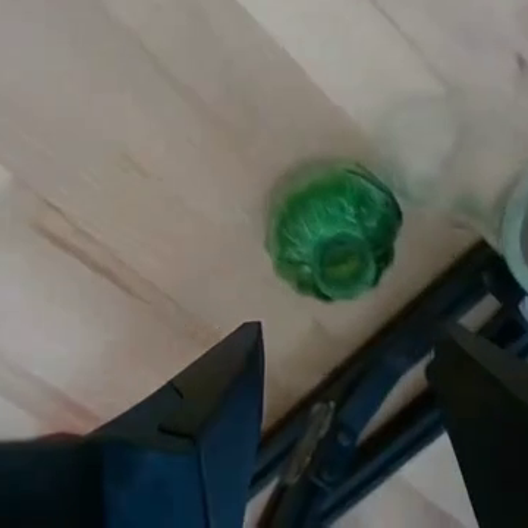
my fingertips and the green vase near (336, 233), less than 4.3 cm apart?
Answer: nope
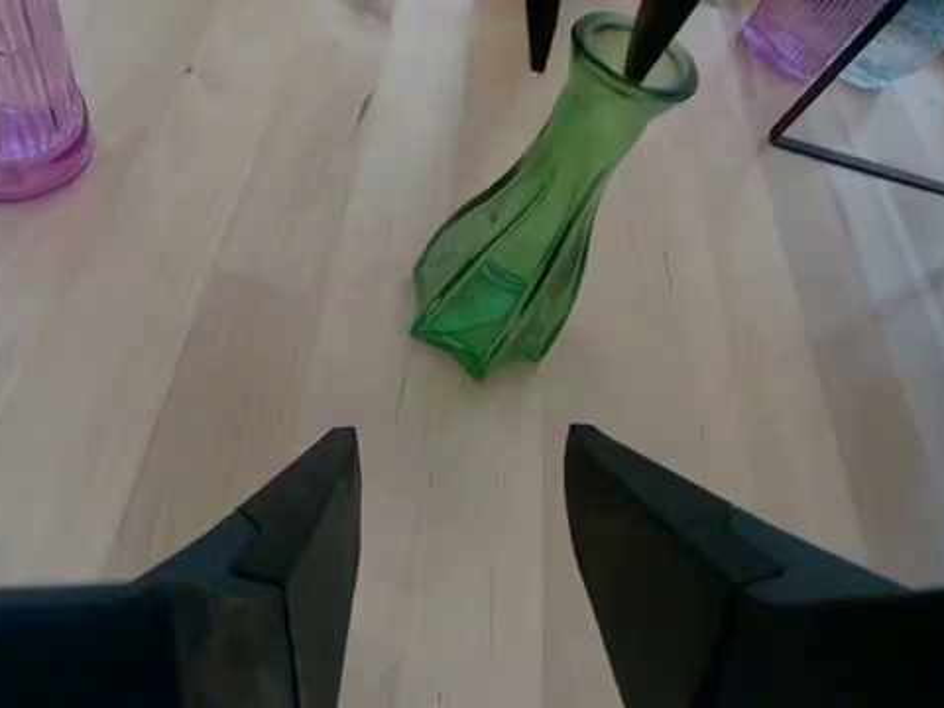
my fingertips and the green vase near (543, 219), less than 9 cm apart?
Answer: nope
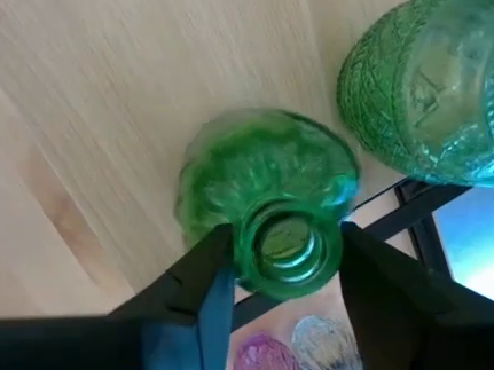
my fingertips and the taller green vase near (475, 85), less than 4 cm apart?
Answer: nope
